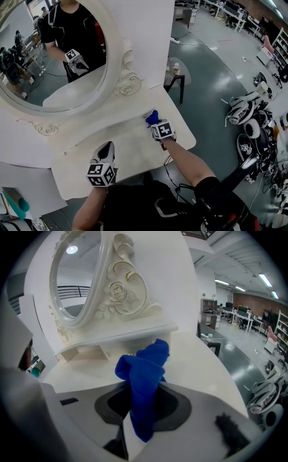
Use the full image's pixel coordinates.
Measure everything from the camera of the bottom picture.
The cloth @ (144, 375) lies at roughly 7.9 cm from the camera.
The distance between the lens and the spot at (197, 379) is 10.0 cm.
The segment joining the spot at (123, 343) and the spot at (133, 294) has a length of 15.0 cm.
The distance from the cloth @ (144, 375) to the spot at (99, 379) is 14.5 cm.
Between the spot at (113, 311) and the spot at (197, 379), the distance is 29.4 cm.
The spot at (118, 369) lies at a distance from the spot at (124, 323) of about 15.9 cm.
